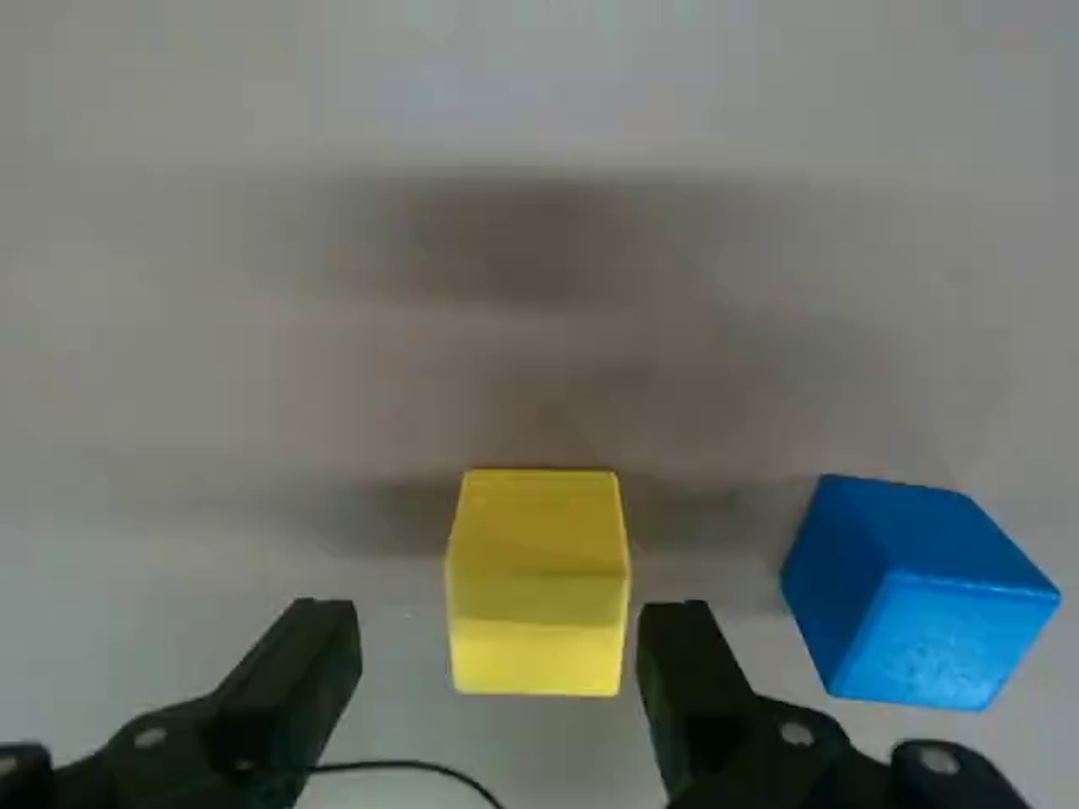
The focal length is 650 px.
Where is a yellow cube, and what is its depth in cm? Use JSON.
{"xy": [540, 580], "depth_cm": 16.5}
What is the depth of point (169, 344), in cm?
19.4
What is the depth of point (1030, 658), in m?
0.25
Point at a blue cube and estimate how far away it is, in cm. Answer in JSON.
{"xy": [909, 590], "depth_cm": 16.9}
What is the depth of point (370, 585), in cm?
23.7
